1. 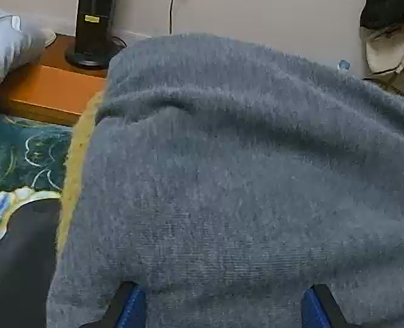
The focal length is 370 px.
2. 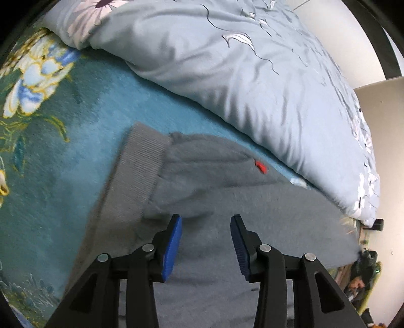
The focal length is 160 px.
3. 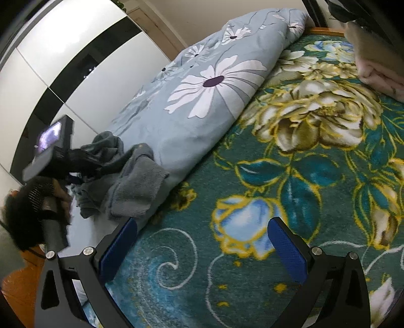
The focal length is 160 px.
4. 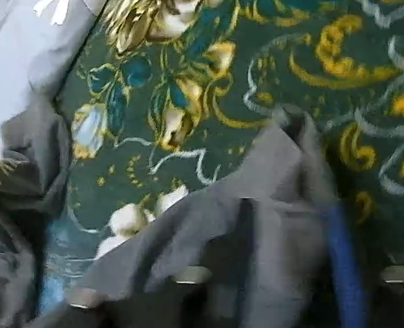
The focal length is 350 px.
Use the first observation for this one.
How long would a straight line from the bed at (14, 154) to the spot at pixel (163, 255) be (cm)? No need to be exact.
I'd say 46cm.
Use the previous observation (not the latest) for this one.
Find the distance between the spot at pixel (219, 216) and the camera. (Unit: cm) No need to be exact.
Estimated at 17cm.
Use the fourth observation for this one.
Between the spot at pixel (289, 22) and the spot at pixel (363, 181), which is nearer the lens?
That's the spot at pixel (363, 181).
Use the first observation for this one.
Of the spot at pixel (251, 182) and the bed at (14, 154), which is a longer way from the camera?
The bed at (14, 154), I'd say.
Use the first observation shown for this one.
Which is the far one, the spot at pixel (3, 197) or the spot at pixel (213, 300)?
The spot at pixel (3, 197) is farther.
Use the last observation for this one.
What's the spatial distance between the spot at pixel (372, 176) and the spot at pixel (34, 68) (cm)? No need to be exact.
Approximately 45cm.
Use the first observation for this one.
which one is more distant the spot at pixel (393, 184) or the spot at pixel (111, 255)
I'd go with the spot at pixel (393, 184).
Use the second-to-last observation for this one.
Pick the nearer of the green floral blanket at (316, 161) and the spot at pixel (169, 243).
The green floral blanket at (316, 161) is closest.
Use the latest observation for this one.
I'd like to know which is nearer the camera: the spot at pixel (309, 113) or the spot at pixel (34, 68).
The spot at pixel (309, 113), by the look of it.
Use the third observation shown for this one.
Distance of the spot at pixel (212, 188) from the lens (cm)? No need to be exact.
Close to 19cm.
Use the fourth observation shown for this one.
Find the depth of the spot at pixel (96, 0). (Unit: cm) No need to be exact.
Approximately 42cm.
